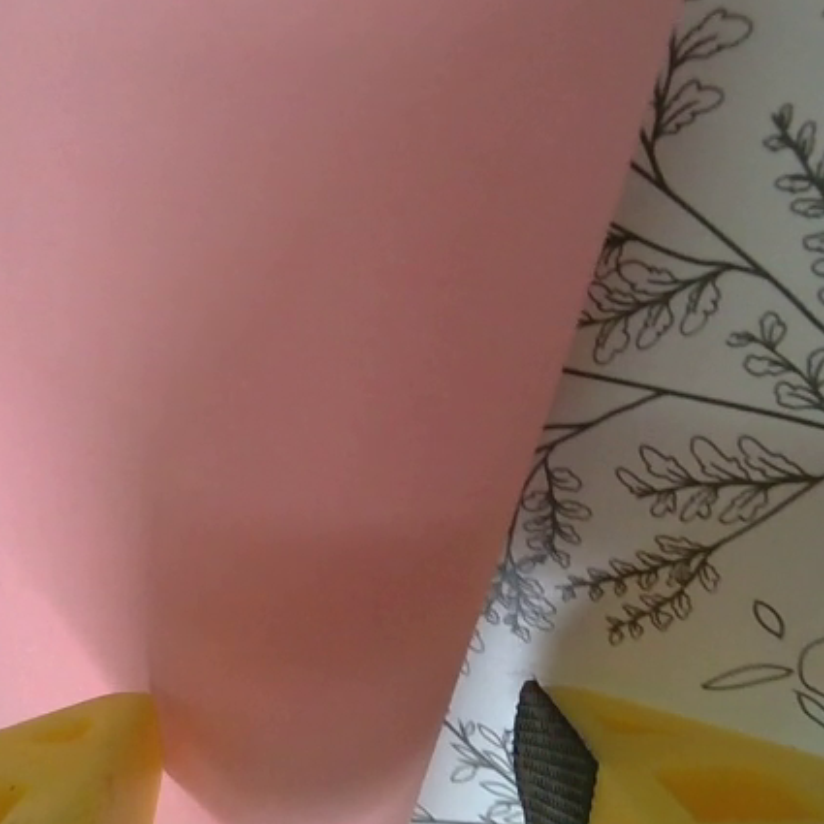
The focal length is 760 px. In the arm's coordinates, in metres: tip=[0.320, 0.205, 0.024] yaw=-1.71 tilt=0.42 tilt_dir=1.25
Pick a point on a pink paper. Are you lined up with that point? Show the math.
Pink paper: pixel (256, 229)
Where the gripper would land: (343, 722)
Gap right in the image: about -0.008 m
Gap up in the image: about 0.058 m
Image right, in the arm's axes = (cos(yaw), sin(yaw)) = (cos(-1.71), sin(-1.71)) = (-0.139, -0.990)
Image up, in the arm's axes = (-sin(yaw), cos(yaw)) = (0.990, -0.139)
Move = gap right * image right + gap up * image up = -0.008 * (-0.139, -0.990) + 0.058 * (0.990, -0.139) = (0.059, 0.000) m
Target = tip + move = (0.320, 0.205) + (0.059, 0.000) = (0.379, 0.205) m
Length of the move = sqrt(0.059^2 + 0.000^2) = 0.059 m
Lined up (within 0.02 m)? 0.059 >= 0.02, so no
